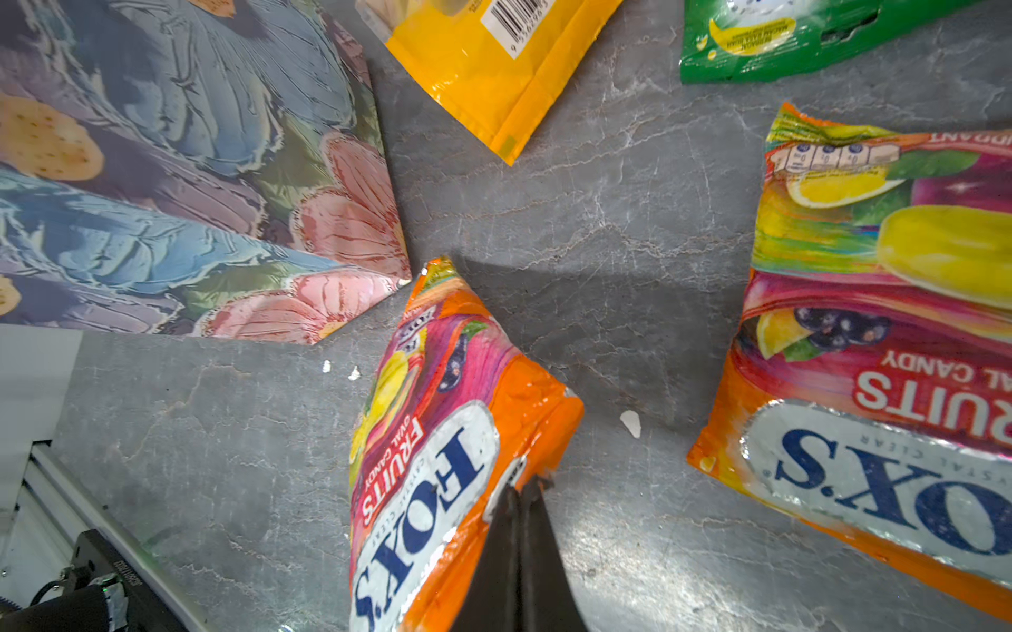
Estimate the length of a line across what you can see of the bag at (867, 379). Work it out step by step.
Physical span ≈ 13.8 cm
Edge pixels: (849, 543), (895, 134)
Apparent span = √((895 − 849)² + (543 − 134)²) = 412 px
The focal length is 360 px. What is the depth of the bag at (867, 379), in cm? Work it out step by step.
Distance = focal length × physical span / apparent span = 360 × 13.8 / 412 = 12.1 cm
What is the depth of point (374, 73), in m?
0.30
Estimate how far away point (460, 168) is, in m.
0.24
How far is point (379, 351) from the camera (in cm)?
25.0
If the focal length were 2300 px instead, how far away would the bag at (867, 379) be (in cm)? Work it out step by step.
Distance = focal length × physical span / apparent span = 2300 × 13.8 / 412 = 77.0 cm
